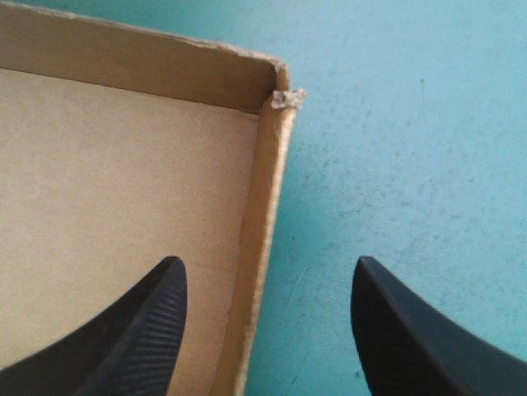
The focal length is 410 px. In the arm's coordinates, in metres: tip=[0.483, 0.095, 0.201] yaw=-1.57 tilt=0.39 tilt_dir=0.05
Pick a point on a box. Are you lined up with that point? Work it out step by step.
Box: at (145, 138)
Going straight down, the gripper lands at: (268, 239)
Offset right in the picture ≈ -0.072 m
Offset up in the picture ≈ 0.057 m
Picture right, in the arm's axes = (cos(yaw), sin(yaw)) = (cos(-1.57), sin(-1.57)) = (0.001, -1.000)
Picture up, in the arm's axes = (-sin(yaw), cos(yaw)) = (1.000, 0.001)
Move = offset right * picture right + offset up * picture up = -0.072 * (0.001, -1.000) + 0.057 * (1.000, 0.001) = (0.057, 0.072) m
Goal = tip + move = (0.483, 0.095) + (0.057, 0.072) = (0.540, 0.167) m
Distance to move = sqrt(0.057^2 + 0.072^2) = 0.092 m
Lined up (within 0.02 m)? 0.092 >= 0.02, so no
